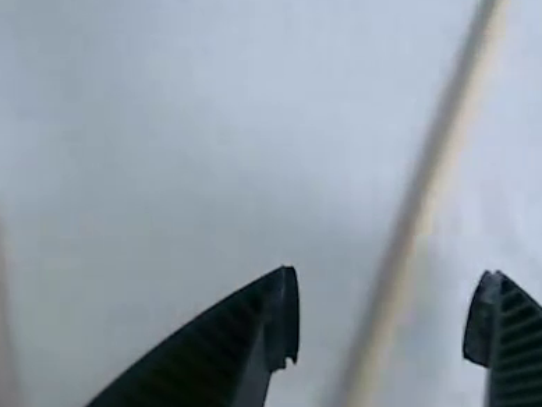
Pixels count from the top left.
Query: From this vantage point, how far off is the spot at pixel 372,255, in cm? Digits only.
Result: 13.9
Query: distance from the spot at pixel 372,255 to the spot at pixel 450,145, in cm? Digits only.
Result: 3.0
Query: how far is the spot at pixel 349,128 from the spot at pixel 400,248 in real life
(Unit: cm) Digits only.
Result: 3.0
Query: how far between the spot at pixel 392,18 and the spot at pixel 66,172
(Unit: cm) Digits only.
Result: 8.5
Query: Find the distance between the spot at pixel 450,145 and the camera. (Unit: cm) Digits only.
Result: 13.8
